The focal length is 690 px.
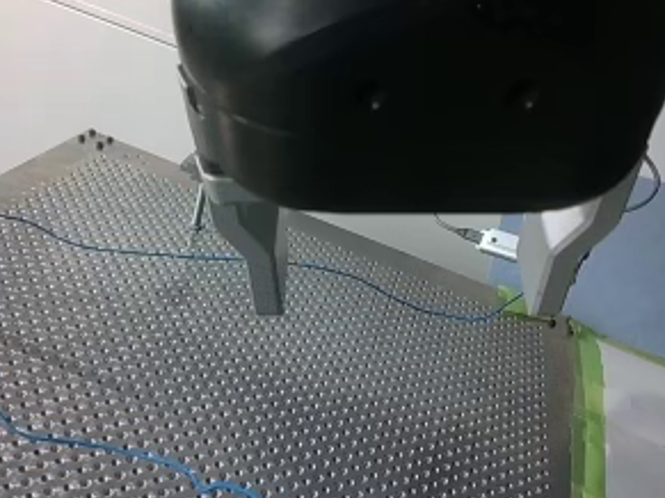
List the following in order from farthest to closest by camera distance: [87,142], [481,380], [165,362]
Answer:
[87,142] → [481,380] → [165,362]

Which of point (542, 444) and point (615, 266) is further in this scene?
point (615, 266)

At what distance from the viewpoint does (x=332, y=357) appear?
32.10 inches

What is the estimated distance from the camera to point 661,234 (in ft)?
4.23

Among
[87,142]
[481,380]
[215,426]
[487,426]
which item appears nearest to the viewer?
[215,426]

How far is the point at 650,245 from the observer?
1.26 metres

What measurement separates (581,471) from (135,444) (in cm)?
48.5

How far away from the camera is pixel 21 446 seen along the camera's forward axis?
59.6 cm

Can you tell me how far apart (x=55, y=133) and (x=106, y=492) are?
51.45 inches

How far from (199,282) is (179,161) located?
85.2cm

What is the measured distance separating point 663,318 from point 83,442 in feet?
3.01

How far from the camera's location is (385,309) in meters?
0.93

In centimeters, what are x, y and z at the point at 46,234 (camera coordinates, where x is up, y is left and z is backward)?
(1.8, 34.7, -85.9)

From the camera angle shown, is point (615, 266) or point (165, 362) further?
point (615, 266)

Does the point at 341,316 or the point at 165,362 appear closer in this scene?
the point at 165,362

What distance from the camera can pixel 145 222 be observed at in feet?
3.10

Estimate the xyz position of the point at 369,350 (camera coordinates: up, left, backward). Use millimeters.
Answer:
(-125, -45, -847)

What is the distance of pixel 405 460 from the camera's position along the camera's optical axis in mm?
707

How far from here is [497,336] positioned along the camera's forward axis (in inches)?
37.73

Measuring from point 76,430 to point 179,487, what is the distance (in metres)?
0.11

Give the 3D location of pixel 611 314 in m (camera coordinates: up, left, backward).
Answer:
(-0.107, -0.456, -1.122)

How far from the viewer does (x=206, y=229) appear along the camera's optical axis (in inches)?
38.42

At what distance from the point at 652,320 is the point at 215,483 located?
80.7 cm
